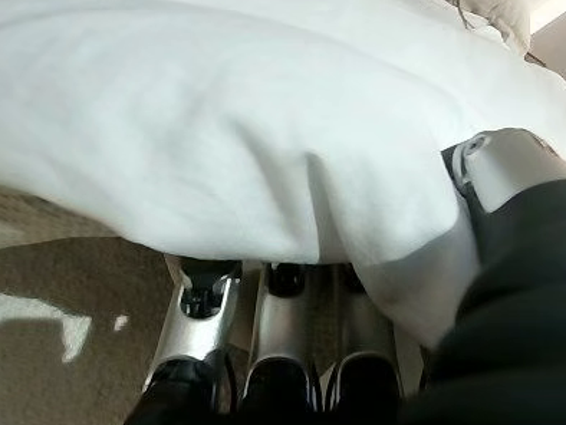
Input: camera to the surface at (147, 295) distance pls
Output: about 27.3 cm
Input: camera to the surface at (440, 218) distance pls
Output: about 8.1 cm
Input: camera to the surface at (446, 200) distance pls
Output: about 8.3 cm
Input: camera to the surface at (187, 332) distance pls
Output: about 10.1 cm
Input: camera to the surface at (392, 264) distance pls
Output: about 8.2 cm
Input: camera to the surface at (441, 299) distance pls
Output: about 7.9 cm
